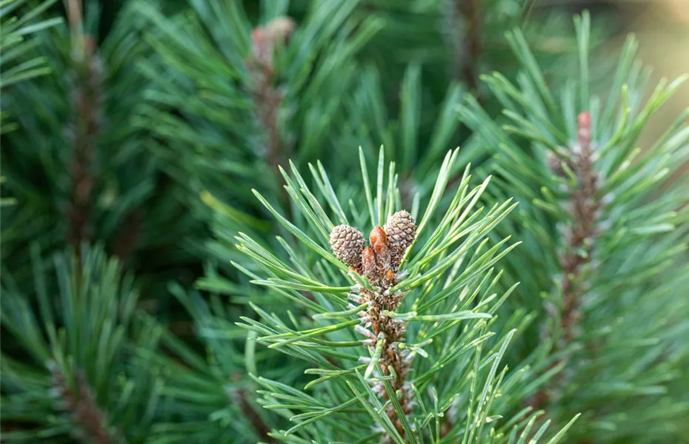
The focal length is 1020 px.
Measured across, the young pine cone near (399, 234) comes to 1.0 cm.
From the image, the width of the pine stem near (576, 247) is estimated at 1.1 cm.
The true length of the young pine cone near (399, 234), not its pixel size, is 2.1 cm.
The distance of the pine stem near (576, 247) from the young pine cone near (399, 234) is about 13.2 cm.
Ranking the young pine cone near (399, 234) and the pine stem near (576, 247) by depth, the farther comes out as the pine stem.
